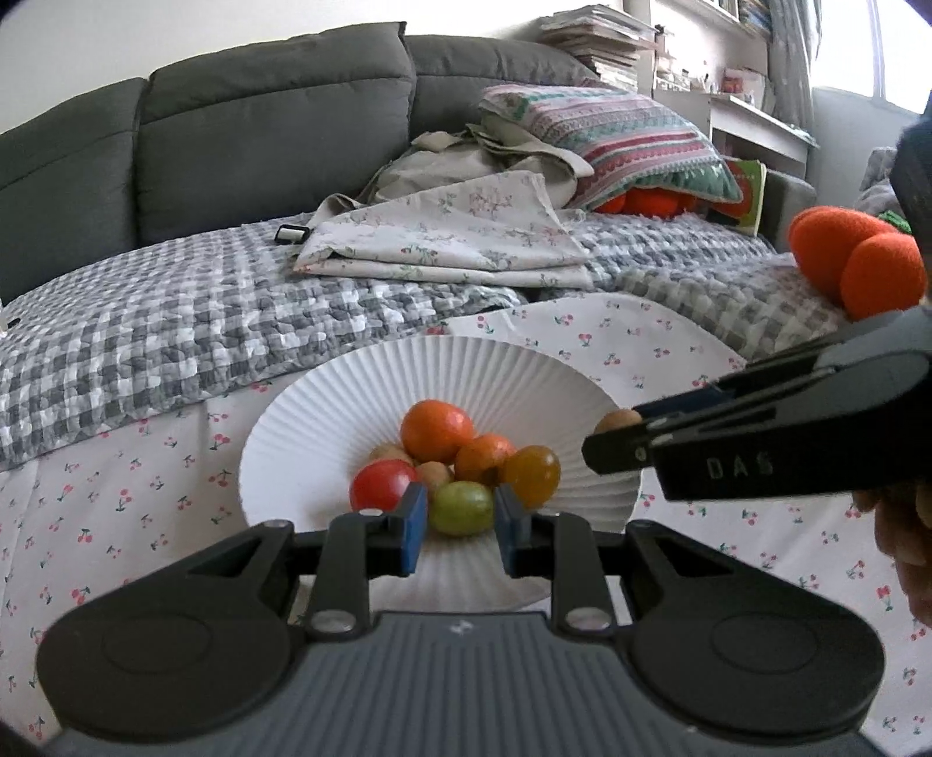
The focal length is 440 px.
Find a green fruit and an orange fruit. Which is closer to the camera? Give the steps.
Green fruit: at (461, 508), depth ≈ 19.7 cm
Orange fruit: at (435, 430), depth ≈ 23.7 cm
Compare the depths: 19.7 < 23.7
Answer: green fruit
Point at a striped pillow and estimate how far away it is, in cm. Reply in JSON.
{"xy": [635, 143], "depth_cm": 53.8}
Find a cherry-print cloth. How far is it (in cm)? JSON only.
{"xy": [156, 487], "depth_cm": 23.8}
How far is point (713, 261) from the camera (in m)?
0.543
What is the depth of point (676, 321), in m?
0.360
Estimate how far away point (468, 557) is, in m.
0.188
